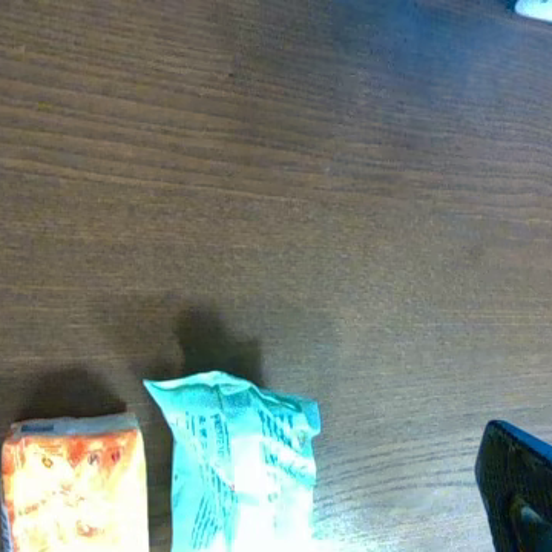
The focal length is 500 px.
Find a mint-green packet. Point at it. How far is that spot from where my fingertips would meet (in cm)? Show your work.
Where the fingertips would meet: at (230, 453), depth ≈ 9.5 cm
Mint-green packet: at (246, 428), depth ≈ 19.2 cm
Forward = object depth - fingertip depth = 19.2 - 9.5 = 9.7 cm
Right of the fingertips ≈ 0.5 cm
Down from the fingertips ≈ 2.5 cm
Distance = √(forward² + right² + down²) = √(9.7² + 0.5² + 2.5²) = 10.0 cm
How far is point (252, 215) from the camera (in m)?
0.232
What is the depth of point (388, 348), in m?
0.266
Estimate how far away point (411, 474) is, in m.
0.281
